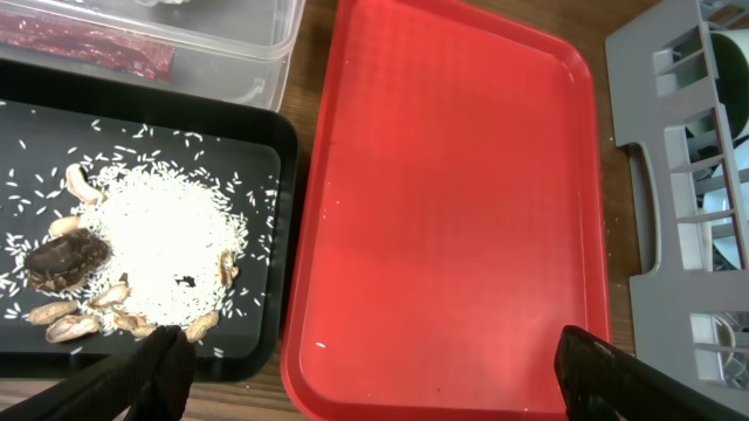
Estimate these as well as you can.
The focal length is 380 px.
How far above or below the gripper's pointing line is the black tray near (59, 99) in the wrist camera image? Roughly is fine. up 27 mm
Report the distance the black tray near (59, 99) lies ahead of the fingertips along the gripper's heading. Roughly is fine. about 200 mm
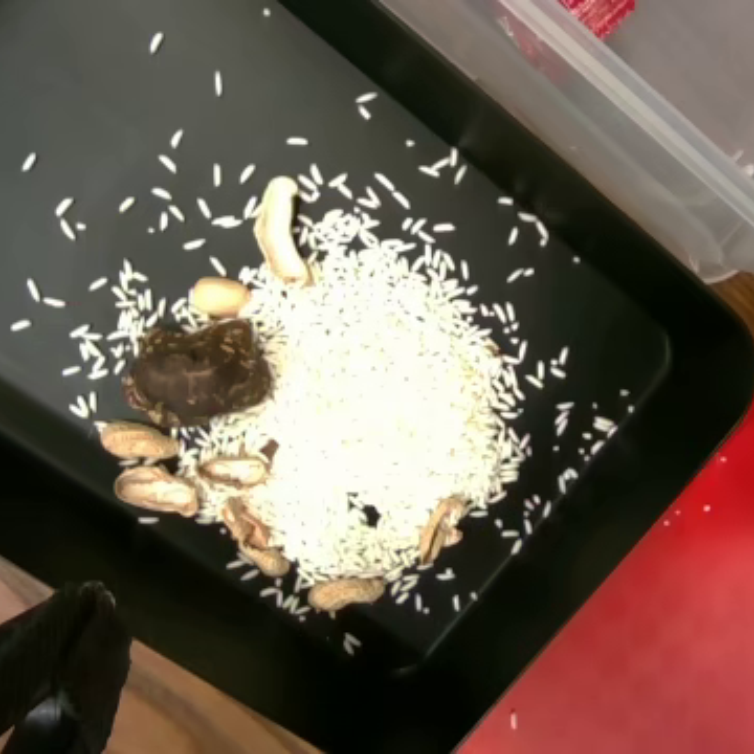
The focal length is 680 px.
How far above or below the gripper's pointing line is the black tray near (34, 80) in the wrist camera image? Roughly is fine. up 64 mm
Report the distance the black tray near (34, 80) lies ahead of the fingertips along the gripper's heading. Roughly is fine. about 151 mm
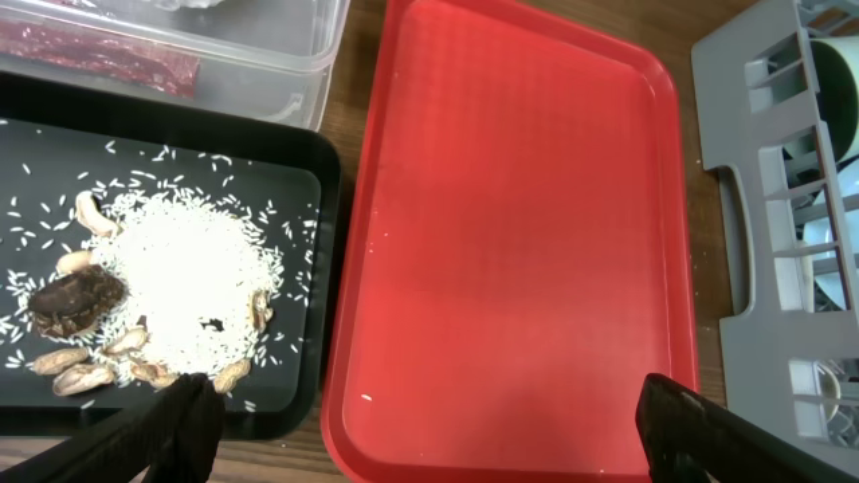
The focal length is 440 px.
How far above or below the gripper's pointing line is the black tray near (63, 118) in the wrist camera image? Roughly is fine. up 24 mm
Report the distance the black tray near (63, 118) lies ahead of the fingertips along the gripper's heading. Roughly is fine. about 202 mm
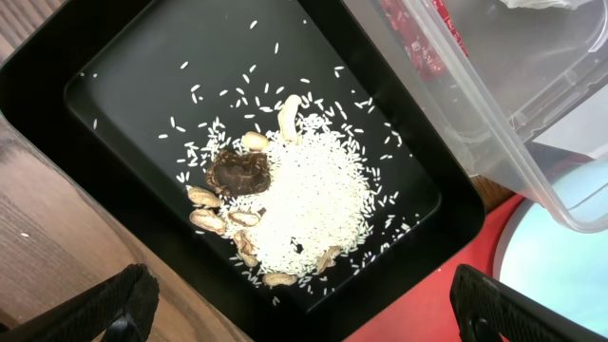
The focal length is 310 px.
Report the distance the black tray near (115, 157) lies ahead of the fingertips along the gripper's heading. Roughly is fine. about 127 mm
